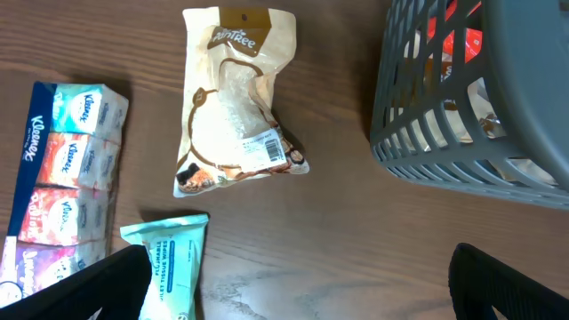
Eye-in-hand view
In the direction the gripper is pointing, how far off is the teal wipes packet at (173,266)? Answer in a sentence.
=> In the pointing direction, the distance still to close between the jaws and the teal wipes packet at (173,266) is 143 millimetres.
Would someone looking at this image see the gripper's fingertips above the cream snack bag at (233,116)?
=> No.
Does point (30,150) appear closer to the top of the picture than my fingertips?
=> Yes.
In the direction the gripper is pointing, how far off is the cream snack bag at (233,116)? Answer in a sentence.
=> In the pointing direction, the distance still to close between the jaws and the cream snack bag at (233,116) is 245 millimetres.
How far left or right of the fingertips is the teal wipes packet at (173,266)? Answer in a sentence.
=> To line the gripper up with the teal wipes packet at (173,266), it needs to move 114 millimetres to the left.
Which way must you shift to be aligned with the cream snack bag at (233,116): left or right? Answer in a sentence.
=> The cream snack bag at (233,116) is positioned to the gripper's left.
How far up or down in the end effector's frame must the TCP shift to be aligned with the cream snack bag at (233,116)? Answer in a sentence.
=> In the gripper frame, the vertical correction needed to align with the cream snack bag at (233,116) is 27 millimetres down.
